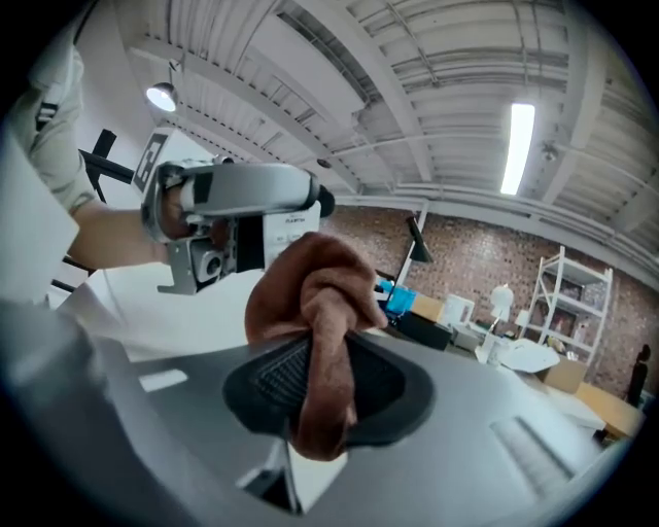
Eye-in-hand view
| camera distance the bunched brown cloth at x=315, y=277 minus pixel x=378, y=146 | -2.14 meters. |
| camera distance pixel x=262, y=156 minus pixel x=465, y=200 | 1.52 meters. |
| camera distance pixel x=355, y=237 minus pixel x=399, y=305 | 2.77 meters. |
